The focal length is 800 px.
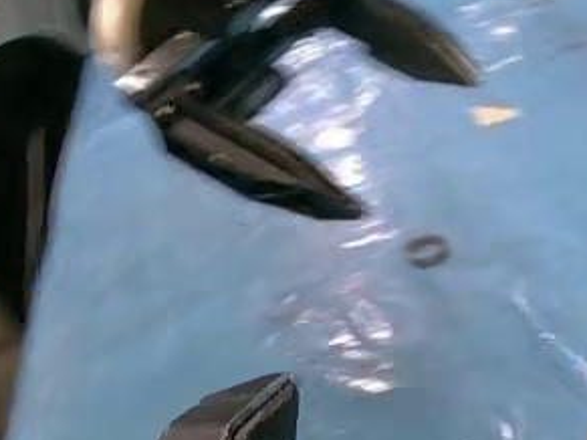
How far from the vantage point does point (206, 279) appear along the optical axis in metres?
0.428

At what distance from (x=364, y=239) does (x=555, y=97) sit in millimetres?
152

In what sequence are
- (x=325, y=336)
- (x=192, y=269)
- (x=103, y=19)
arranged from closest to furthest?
1. (x=103, y=19)
2. (x=325, y=336)
3. (x=192, y=269)

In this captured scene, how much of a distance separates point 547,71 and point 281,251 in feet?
0.672

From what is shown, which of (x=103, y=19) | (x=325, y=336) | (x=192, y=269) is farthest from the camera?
(x=192, y=269)

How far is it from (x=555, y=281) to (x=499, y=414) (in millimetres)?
78

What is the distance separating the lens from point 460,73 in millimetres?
270

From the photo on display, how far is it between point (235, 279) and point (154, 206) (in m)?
0.115

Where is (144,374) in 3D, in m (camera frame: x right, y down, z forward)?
(-0.069, 0.073, 0.382)

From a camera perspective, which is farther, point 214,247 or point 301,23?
point 214,247

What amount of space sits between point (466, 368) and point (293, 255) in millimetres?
133

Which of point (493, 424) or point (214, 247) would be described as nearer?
point (493, 424)

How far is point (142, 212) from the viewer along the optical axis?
0.511 m

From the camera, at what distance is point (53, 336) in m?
0.438

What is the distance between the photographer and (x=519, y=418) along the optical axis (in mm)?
281

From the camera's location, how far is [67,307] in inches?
17.95

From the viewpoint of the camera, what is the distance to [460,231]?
1.281 feet

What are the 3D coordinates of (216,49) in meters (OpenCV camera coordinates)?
(-0.023, -0.053, 0.268)

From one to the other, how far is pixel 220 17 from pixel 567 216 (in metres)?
0.194

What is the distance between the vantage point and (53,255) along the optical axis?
20.04 inches

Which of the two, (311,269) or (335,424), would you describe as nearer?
(335,424)

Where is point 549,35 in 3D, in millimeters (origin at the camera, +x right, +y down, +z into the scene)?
(168, -121, 527)

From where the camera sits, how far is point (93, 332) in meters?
0.428
